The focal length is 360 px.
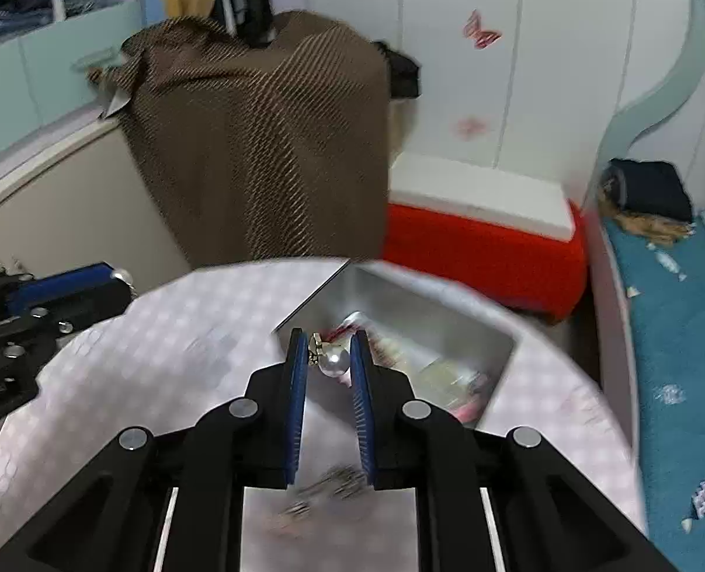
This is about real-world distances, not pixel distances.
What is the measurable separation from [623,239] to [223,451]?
1.149 m

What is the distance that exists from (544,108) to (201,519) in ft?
4.326

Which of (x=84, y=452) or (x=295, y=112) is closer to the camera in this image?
(x=84, y=452)

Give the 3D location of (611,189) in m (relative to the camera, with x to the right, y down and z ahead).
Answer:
(0.824, -0.274, 0.890)

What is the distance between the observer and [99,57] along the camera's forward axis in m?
0.587

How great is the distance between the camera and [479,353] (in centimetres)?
25.7

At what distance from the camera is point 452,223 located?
1.041 meters

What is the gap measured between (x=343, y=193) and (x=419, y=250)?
0.413m

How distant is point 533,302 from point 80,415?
4.029 ft

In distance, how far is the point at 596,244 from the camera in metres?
0.964

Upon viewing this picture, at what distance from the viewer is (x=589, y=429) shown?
0.769 ft

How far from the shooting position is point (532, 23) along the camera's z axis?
0.803m

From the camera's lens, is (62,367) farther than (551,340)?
No

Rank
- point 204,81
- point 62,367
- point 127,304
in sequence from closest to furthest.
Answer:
point 127,304 < point 62,367 < point 204,81

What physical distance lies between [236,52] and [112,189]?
1.617ft

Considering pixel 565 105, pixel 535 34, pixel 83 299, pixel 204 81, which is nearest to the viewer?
pixel 83 299

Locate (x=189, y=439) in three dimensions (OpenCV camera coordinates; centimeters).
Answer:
(-3.4, 3.4, 6.8)

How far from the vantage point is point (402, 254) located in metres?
1.181

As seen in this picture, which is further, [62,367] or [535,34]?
[535,34]

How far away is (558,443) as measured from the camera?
0.231 m

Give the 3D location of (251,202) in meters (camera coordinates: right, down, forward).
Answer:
(-0.192, -0.157, 0.655)

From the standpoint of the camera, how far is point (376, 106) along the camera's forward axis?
814 mm

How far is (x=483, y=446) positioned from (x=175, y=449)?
2.82 inches
